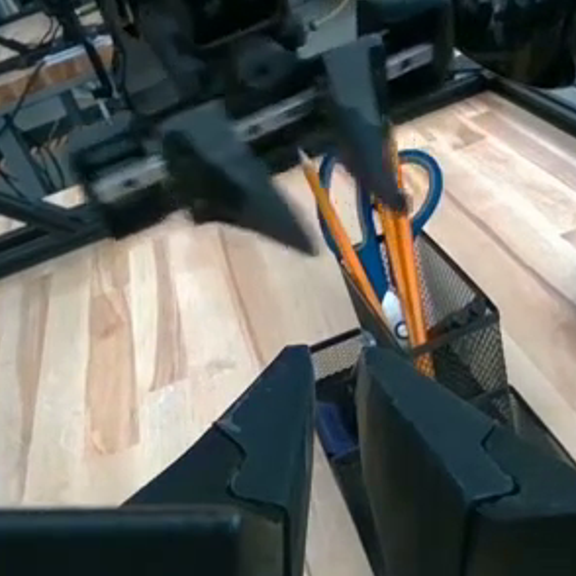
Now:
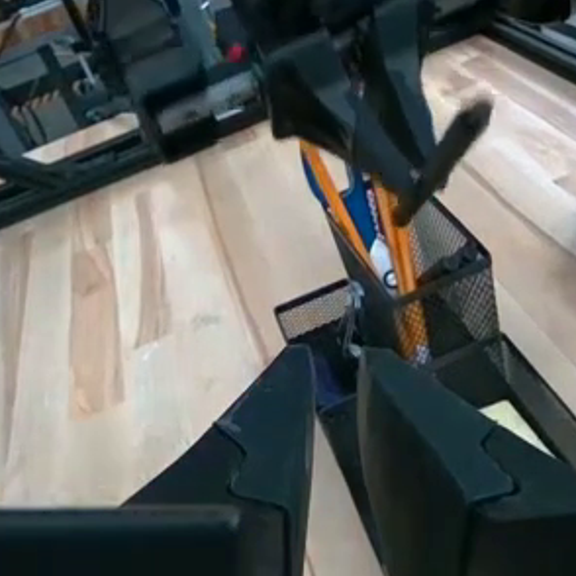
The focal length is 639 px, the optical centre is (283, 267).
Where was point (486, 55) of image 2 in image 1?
[495, 111]
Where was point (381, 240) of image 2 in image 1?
[392, 291]
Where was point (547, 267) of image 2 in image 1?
[555, 320]
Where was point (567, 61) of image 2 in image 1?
[574, 119]
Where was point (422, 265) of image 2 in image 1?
[432, 317]
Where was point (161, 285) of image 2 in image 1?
[177, 329]
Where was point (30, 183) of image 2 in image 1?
[50, 226]
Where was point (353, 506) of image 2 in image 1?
[364, 554]
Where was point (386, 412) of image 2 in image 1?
on the gripper
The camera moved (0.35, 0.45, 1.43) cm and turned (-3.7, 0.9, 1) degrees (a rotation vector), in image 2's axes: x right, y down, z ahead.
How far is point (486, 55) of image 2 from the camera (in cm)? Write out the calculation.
Same point in image 1: (495, 111)
Lens distortion: small
With the camera's turn undone = (495, 111) rotated by (3.7, -0.9, -1) degrees = (485, 64)
Parallax in y = 64 − 55 = 9 px, too small to triangulate
Depth by eye ≈ 66.6 cm
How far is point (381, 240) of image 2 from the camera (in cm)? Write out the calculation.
Same point in image 1: (392, 291)
Lens distortion: small
With the camera's turn undone = (392, 291) rotated by (3.7, -0.9, -1) degrees = (382, 248)
Parallax in y = 248 − 240 = 8 px, too small to triangulate
Depth by eye ≈ 35.0 cm
